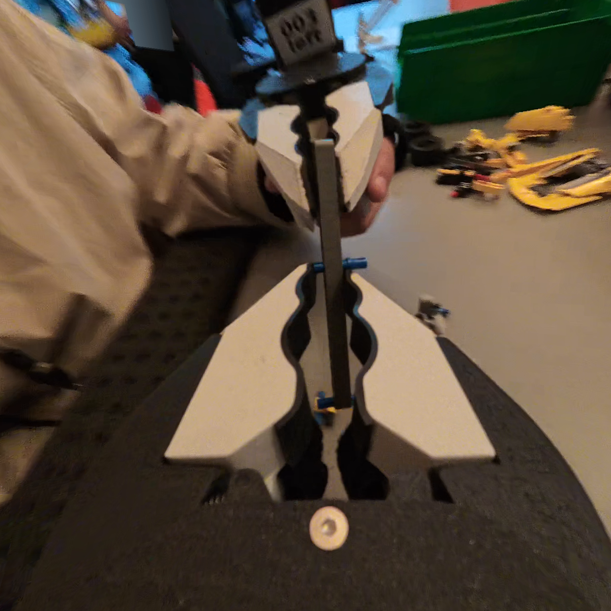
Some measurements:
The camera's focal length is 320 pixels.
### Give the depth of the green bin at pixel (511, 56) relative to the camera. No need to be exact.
approximately 40 cm

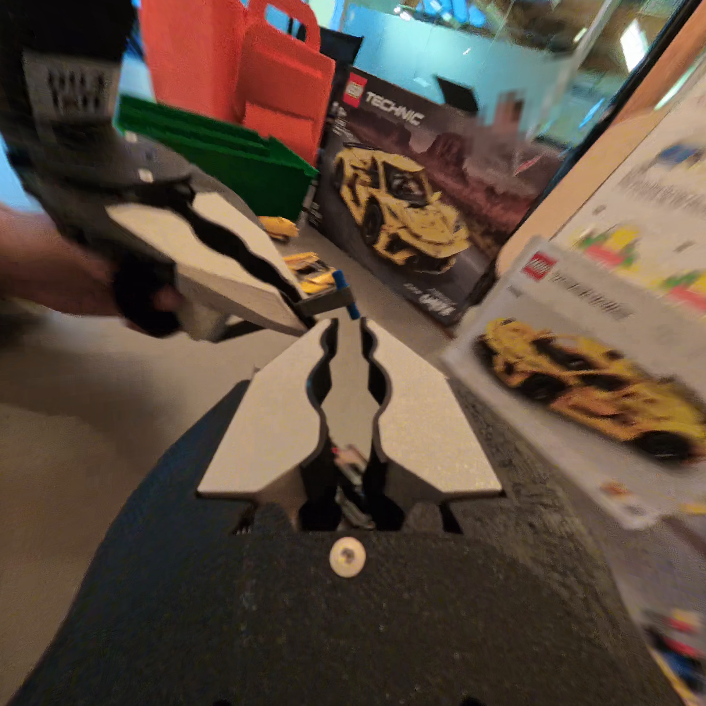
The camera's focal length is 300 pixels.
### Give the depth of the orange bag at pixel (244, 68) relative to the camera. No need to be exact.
approximately 57 cm

